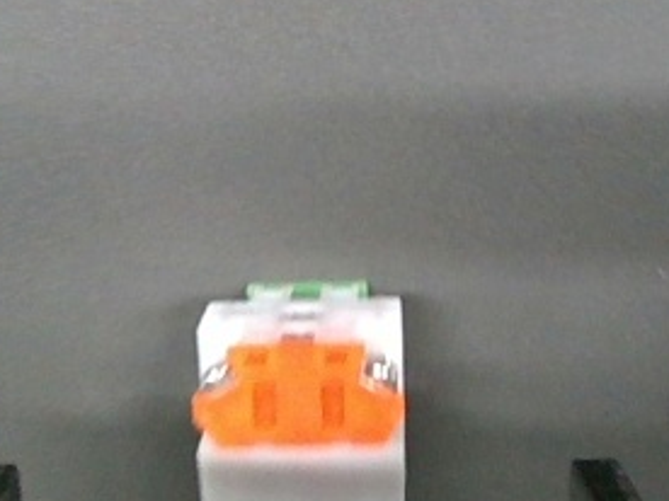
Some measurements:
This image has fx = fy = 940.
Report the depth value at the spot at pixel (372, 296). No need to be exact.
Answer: 19 centimeters from the camera.
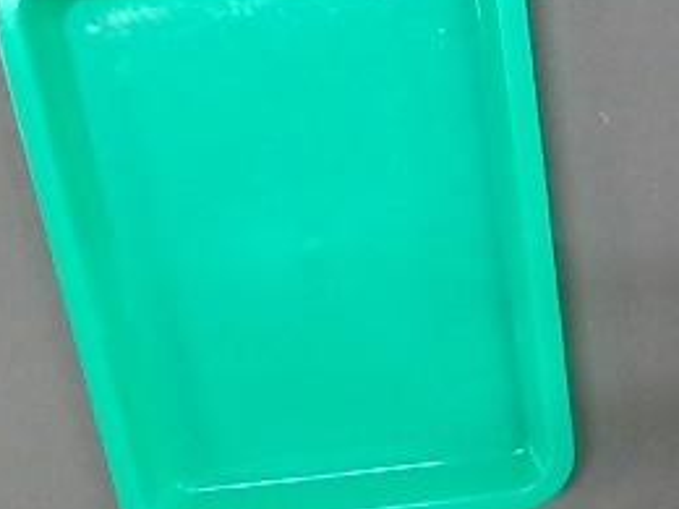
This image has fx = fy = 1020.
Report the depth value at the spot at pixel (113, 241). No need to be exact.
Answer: 58 centimeters from the camera.
